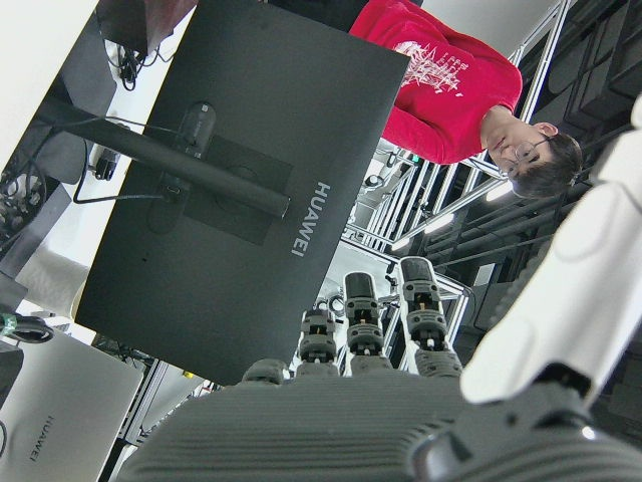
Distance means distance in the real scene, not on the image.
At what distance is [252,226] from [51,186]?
0.273 m

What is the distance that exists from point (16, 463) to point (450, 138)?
4.239 feet

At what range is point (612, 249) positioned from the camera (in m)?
0.073

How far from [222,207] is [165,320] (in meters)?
0.178

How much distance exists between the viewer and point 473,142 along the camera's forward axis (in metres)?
1.420

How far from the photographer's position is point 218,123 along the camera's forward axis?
2.125ft

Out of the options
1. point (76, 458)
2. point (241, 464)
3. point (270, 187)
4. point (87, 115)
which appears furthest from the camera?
point (76, 458)

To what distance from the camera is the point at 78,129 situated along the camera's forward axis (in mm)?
553

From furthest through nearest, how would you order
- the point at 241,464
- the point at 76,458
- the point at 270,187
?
the point at 76,458 → the point at 270,187 → the point at 241,464

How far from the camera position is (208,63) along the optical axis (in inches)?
25.72

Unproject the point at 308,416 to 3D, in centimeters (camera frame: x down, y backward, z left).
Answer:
(3.1, -8.3, 0.2)

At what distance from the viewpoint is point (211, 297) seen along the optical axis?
64.5 cm

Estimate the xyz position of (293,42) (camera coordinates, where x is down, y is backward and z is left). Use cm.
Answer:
(-28.4, -65.4, 4.1)

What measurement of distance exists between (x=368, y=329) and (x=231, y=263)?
1.490 feet

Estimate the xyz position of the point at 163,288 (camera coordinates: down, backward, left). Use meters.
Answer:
(0.061, -0.647, 0.222)

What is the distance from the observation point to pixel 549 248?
0.081m

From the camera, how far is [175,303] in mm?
647

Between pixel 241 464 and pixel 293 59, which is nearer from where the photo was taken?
pixel 241 464

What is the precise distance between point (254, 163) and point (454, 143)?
94.3 centimetres

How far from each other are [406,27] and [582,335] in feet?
4.561

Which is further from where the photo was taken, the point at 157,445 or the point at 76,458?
the point at 76,458

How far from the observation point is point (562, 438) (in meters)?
0.063

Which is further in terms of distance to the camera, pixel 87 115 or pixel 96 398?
pixel 96 398
